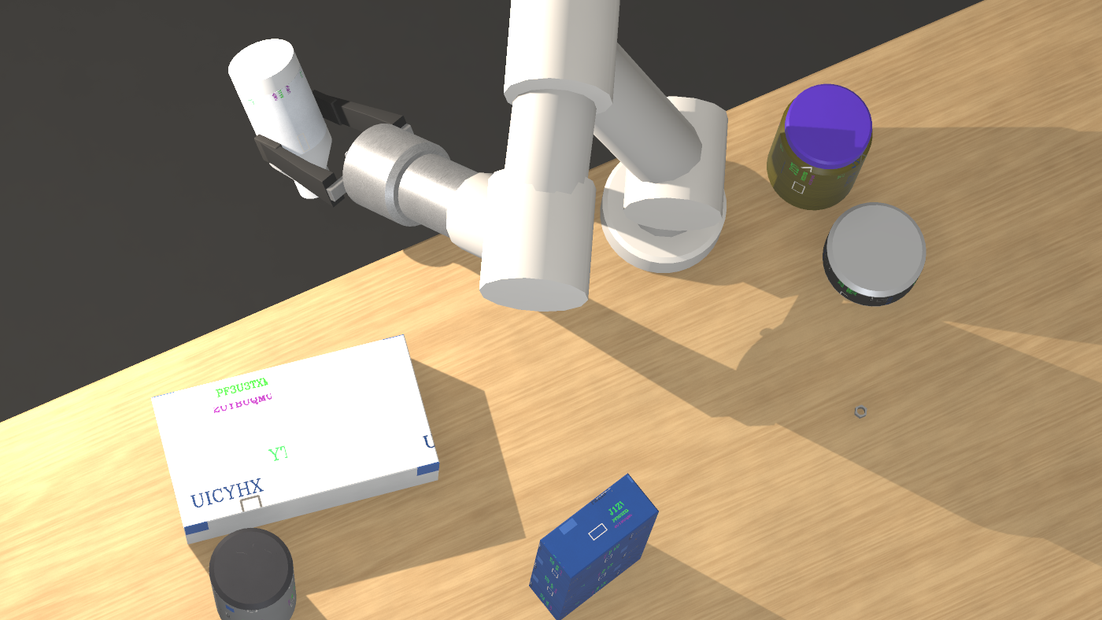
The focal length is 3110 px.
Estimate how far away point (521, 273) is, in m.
2.265
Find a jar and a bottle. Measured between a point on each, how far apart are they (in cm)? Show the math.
Jar: at (819, 147), depth ≈ 257.1 cm
Bottle: at (281, 101), depth ≈ 247.3 cm
Offset across the image ≈ 43.8 cm
Depth offset = 257.1 - 247.3 = 9.8 cm
Straight-line distance = √(offset across the image² + depth offset²) = √(43.8² + 9.8²) = 44.9 cm
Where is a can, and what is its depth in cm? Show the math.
Position in the image: (874, 254)
Opposite edges: (850, 300), (897, 207)
Size in pixels = √((897 - 850)² + (300 - 207)²) = 104 px
Physical size ≈ 9.0 cm
Depth = focal length × physical size / size in pixels = 3110 × 9.0 / 104 = 269.1 cm
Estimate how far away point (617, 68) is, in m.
2.334
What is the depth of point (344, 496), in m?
2.549
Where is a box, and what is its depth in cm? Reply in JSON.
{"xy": [593, 547], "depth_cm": 240.3}
